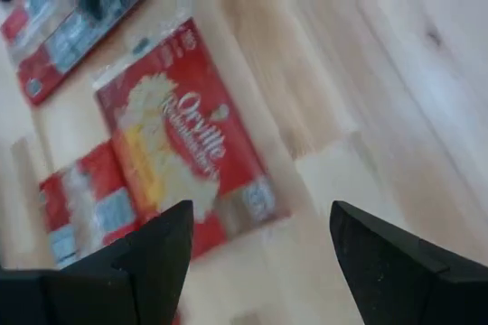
the red popcorn packet near (183, 147) left/right from fingers (cm; count left as positive) ... 4.5
gripper advance to level with the red popcorn packet near (183, 147) (cm) ... 9.5
